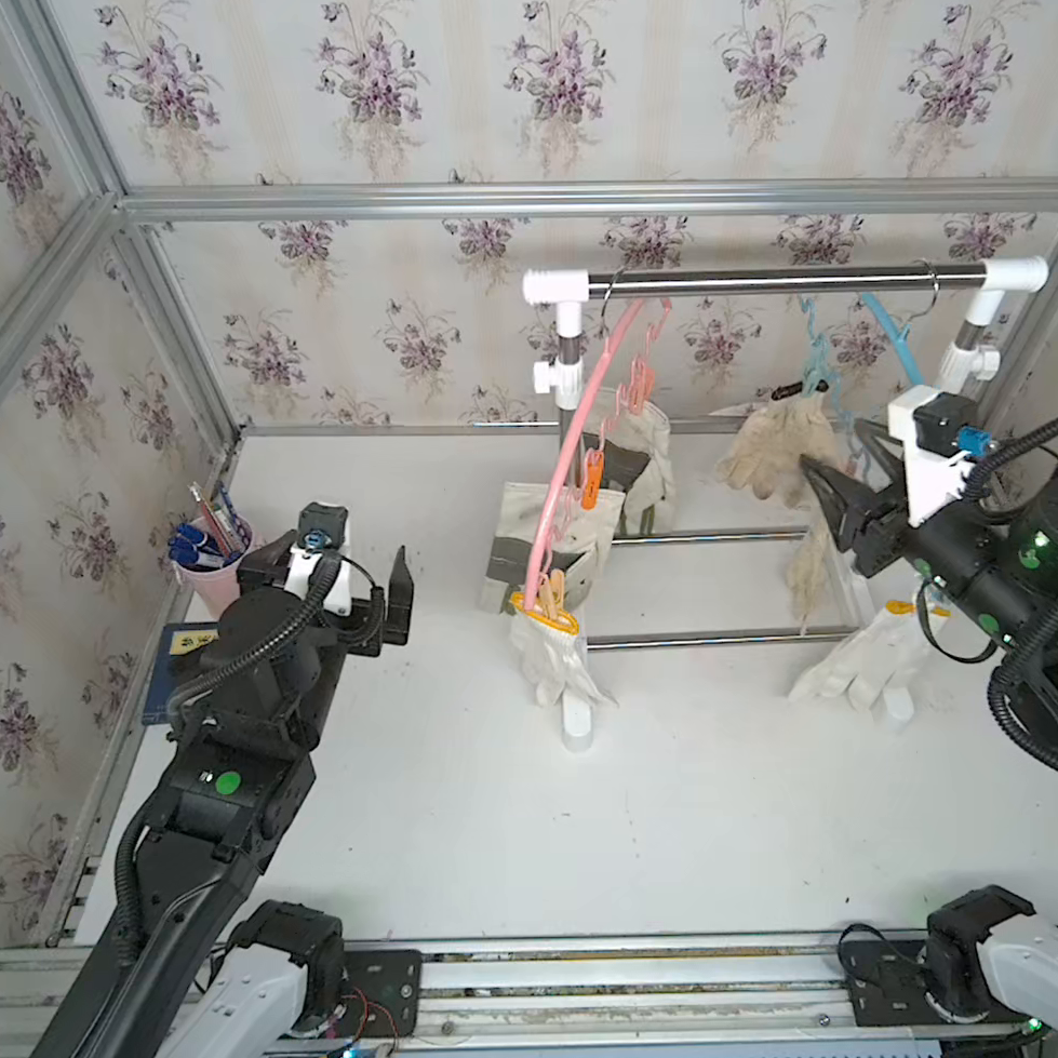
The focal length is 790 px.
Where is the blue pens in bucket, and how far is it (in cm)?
(217, 537), 98.3 cm
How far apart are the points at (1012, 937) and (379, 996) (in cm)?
55.7
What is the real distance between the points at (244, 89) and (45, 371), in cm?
38.4
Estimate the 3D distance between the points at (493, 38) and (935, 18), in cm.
47.7
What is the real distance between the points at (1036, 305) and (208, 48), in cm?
107.8
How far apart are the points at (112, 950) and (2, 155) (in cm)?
77.0
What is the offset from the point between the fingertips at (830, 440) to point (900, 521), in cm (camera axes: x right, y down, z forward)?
2.2, 6.3, -8.5
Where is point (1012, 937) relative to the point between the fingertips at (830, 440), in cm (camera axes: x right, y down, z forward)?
14.6, 39.8, 0.1
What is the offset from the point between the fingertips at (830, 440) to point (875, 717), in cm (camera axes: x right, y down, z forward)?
14.5, 30.0, 29.3
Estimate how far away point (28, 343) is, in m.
0.774
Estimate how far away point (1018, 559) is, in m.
0.482
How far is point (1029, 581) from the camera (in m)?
0.482
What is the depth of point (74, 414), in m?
0.914
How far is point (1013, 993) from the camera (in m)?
0.617
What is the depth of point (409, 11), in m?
0.837
